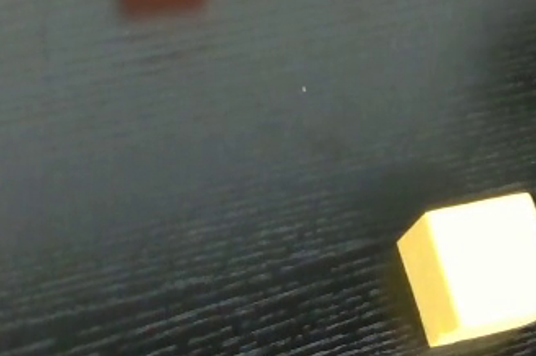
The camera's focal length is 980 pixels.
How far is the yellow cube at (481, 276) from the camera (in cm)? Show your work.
Actual size ≈ 4.1 cm
Edge pixels: (463, 204), (496, 333)
Apparent size = sqrt((496 - 463)^2 + (333 - 204)^2) = 133 px
Depth = focal length * actual size / apparent size = 980 * 4.1 / 133 = 30.2 cm
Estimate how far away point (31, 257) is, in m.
0.329
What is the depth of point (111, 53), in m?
0.369
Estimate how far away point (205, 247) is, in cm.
33.7
